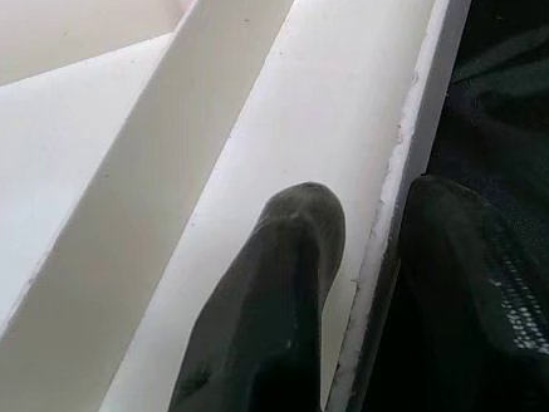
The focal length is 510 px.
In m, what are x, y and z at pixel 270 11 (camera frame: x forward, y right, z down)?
(0.174, -0.001, -0.067)

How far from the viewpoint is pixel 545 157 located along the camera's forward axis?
133mm

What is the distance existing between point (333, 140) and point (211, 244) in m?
0.045

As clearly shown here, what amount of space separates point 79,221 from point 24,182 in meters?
0.082

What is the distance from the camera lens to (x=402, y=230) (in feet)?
0.291

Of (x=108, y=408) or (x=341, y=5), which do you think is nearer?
(x=108, y=408)

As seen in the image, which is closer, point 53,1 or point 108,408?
point 108,408

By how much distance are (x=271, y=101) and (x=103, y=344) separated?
8.6cm

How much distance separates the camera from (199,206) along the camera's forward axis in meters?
0.151

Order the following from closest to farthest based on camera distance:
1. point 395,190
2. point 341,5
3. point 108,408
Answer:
point 395,190
point 108,408
point 341,5

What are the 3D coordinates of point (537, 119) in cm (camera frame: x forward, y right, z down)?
(13.9, 7.5, -2.5)

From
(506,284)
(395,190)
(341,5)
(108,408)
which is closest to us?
(506,284)

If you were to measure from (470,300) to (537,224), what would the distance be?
0.245 feet

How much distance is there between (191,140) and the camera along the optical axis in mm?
148

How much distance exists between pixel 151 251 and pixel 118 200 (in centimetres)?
1.9

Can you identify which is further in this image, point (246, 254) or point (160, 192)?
point (160, 192)

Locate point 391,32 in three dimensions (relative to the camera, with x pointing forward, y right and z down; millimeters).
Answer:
(160, 38, -56)

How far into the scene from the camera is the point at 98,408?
0.417 ft

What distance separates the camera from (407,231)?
0.087m

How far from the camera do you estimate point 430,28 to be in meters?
0.114

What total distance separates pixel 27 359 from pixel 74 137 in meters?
0.100

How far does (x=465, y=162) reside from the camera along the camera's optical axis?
13.9 cm

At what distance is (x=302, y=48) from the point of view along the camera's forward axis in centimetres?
17.1
